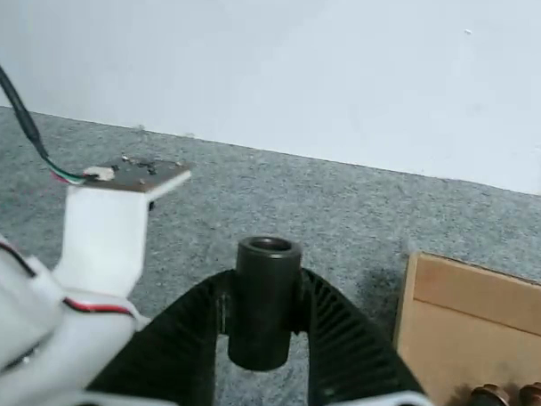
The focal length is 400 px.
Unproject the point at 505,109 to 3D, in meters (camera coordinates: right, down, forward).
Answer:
(0.251, -0.100, 0.421)

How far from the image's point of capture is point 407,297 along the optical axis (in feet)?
0.792

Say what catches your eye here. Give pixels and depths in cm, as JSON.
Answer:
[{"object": "upright black sleeve", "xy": [267, 257], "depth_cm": 11.5}]

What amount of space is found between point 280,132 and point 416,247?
213 mm

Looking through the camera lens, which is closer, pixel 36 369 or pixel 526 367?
pixel 36 369

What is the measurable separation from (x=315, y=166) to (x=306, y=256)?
6.49 inches

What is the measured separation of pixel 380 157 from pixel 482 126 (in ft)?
0.372

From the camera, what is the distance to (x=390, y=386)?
80 millimetres

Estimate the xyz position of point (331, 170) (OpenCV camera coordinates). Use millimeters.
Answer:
(71, -38, 464)

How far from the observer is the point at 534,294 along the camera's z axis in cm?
25.9

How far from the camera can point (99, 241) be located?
16.7cm

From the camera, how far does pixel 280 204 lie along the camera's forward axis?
1.299 feet

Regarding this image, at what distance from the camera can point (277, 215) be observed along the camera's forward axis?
0.379m

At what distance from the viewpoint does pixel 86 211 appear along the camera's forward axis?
0.166m

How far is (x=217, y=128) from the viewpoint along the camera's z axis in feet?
1.620

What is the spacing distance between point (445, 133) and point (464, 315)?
234mm

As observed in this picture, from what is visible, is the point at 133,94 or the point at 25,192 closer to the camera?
the point at 25,192

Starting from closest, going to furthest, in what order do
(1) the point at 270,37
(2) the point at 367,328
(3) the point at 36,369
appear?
(2) the point at 367,328
(3) the point at 36,369
(1) the point at 270,37
